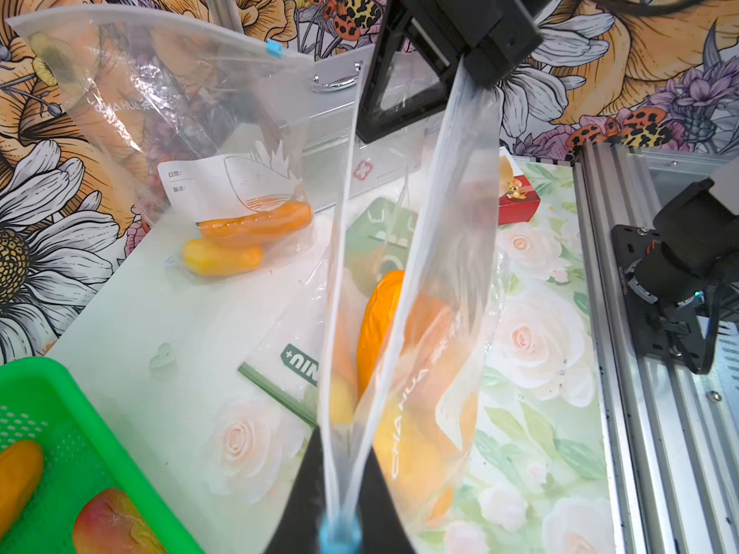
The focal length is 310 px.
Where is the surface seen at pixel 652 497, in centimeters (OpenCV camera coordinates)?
(27.5, 20.1, 33.7)

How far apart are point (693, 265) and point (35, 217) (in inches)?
31.11

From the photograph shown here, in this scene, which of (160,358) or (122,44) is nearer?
(122,44)

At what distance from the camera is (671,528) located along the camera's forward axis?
1.063ft

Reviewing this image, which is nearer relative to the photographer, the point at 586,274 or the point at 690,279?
the point at 690,279

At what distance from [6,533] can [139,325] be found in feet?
0.76

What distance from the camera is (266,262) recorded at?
486 millimetres

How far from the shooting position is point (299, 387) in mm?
387

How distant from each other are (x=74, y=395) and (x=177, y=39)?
0.34 metres

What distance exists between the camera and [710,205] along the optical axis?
0.34m

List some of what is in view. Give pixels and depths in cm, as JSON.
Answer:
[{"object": "blue slider", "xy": [340, 534], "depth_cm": 6.6}]

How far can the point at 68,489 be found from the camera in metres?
0.32

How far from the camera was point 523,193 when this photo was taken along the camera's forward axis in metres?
0.50

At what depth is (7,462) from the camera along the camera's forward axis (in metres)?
0.29

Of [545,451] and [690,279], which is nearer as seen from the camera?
[545,451]

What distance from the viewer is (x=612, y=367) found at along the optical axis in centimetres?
40.6

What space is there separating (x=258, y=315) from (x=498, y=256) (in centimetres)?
36.9

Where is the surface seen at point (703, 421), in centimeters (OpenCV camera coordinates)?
(35.6, 14.4, 37.3)
